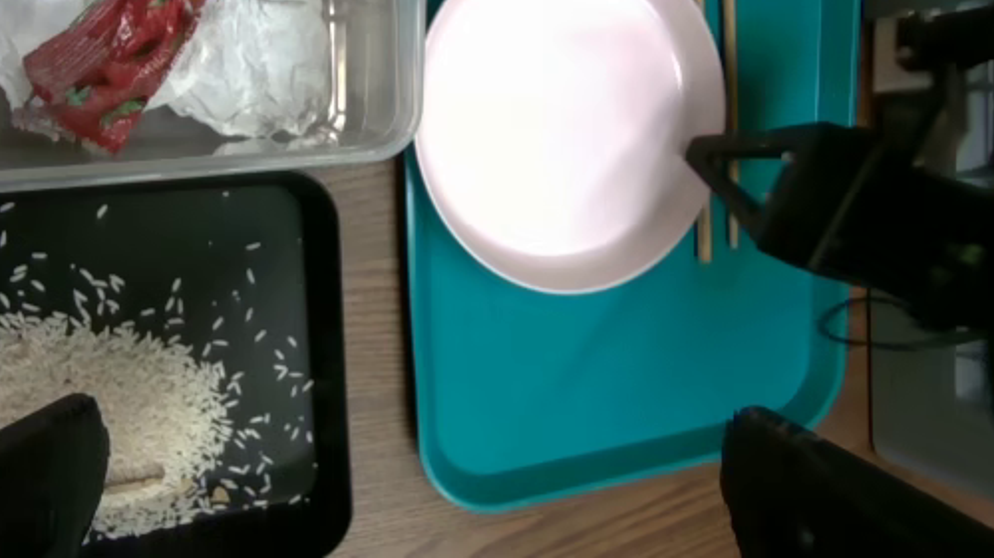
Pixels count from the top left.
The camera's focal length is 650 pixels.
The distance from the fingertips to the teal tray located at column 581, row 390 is 317 millimeters.
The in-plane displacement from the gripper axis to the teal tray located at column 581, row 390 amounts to 98 millimeters right and 198 millimeters down.
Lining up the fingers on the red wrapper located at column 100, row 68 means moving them 118 millimeters left and 12 millimeters up.
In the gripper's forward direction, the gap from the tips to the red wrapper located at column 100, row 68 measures 166 millimeters.
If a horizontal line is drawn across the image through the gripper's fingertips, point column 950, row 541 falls below it.
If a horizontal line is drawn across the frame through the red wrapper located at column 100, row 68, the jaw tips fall below it.
